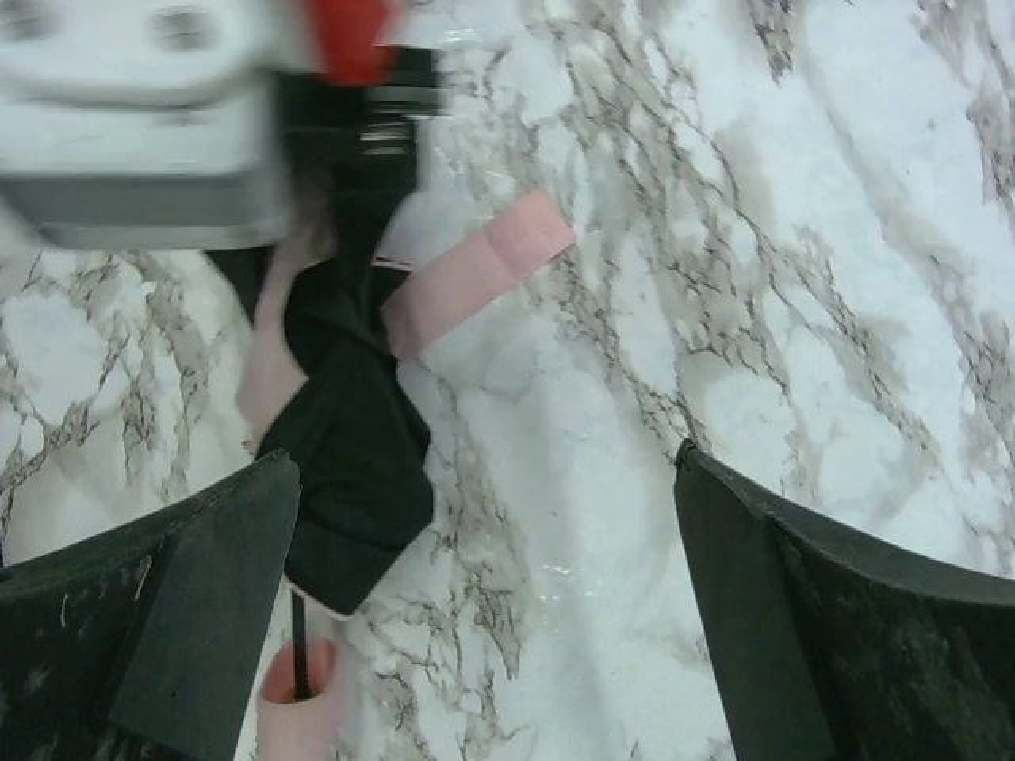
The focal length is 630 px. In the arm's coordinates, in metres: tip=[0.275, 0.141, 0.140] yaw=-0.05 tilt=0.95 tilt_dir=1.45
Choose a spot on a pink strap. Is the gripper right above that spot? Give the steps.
Pink strap: pixel (438, 297)
Going straight down, the gripper lands at: (469, 448)
Gap right in the picture ~ -0.013 m
Gap up in the picture ~ 0.068 m
Picture right, in the arm's axes = (cos(yaw), sin(yaw)) = (cos(-0.05), sin(-0.05)) = (0.999, -0.050)
Picture up, in the arm's axes = (-sin(yaw), cos(yaw)) = (0.050, 0.999)
Move = gap right * picture right + gap up * picture up = -0.013 * (0.999, -0.050) + 0.068 * (0.050, 0.999) = (-0.010, 0.069) m
New position = tip + move = (0.275, 0.141) + (-0.010, 0.069) = (0.265, 0.210) m
Distance to move = sqrt((-0.010)**2 + 0.069**2) = 0.070 m
Lined up (within 0.02 m)? 0.070 >= 0.02, so no
